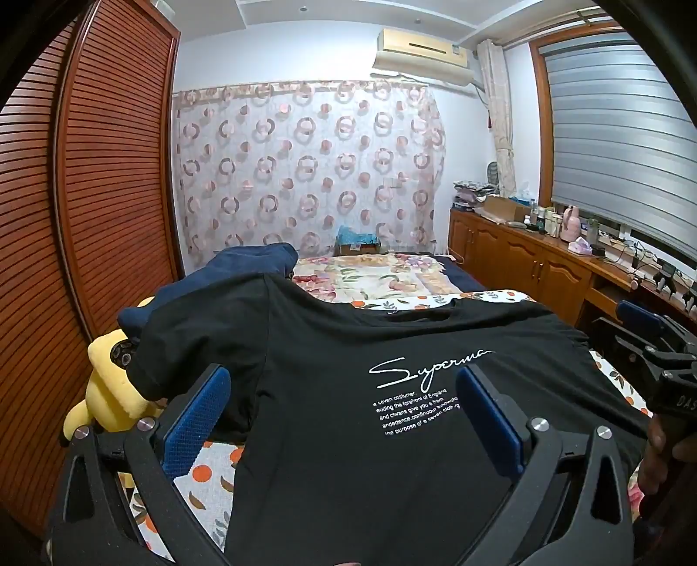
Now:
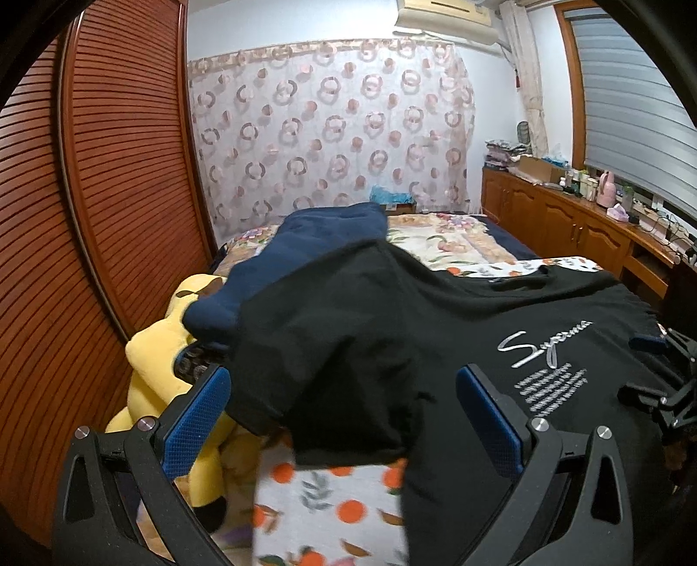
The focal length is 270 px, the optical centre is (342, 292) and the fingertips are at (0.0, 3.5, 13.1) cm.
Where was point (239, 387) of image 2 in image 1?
[138, 364]
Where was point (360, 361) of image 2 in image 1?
[216, 357]
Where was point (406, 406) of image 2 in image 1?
[248, 398]
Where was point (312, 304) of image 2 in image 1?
[197, 316]
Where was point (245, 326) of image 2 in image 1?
[148, 326]
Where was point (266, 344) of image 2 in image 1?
[157, 338]
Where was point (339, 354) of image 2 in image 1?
[199, 349]
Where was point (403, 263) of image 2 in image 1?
[290, 294]
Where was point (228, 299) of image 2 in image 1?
[149, 309]
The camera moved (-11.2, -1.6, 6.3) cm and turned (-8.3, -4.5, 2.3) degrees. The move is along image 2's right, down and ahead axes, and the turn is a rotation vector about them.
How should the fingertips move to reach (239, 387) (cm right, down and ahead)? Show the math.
Match in image 1: (138, 364)
Lens distortion: too large to triangulate
Estimated depth ≈ 16.2 cm
Right of the camera ≈ -6.8 cm
Down from the camera ≈ 6.3 cm
From the fingertips = (right, down, depth) − fingertips = (-6.8, 6.3, 16.2) − (0.0, 3.5, 13.1) = (-6.8, 2.8, 3.1) cm
Would the fingertips close on that exact spot? no
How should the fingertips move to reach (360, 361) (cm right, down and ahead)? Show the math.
Match in image 1: (216, 357)
Lens distortion: too large to triangulate
Estimated depth ≈ 18.2 cm
Right of the camera = (x − centre x) × depth ÷ focal length = (360 − 342) × 18.2 ÷ 270 = 1.2 cm
Down from the camera = (y − centre y) × depth ÷ focal length = (361 − 292) × 18.2 ÷ 270 = 4.7 cm
From the fingertips = (right, down, depth) − fingertips = (1.2, 4.7, 18.2) − (0.0, 3.5, 13.1) = (1.2, 1.2, 5.1) cm
Would the fingertips close on that exact spot? no
